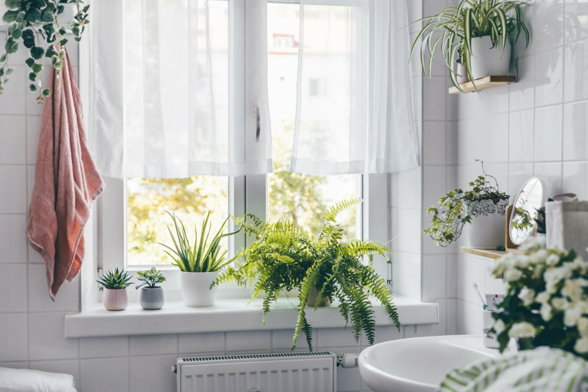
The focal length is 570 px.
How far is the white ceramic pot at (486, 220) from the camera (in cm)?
175.5
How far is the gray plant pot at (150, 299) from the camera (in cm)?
192.6
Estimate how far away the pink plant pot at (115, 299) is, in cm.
189.8
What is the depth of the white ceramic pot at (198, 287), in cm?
196.5
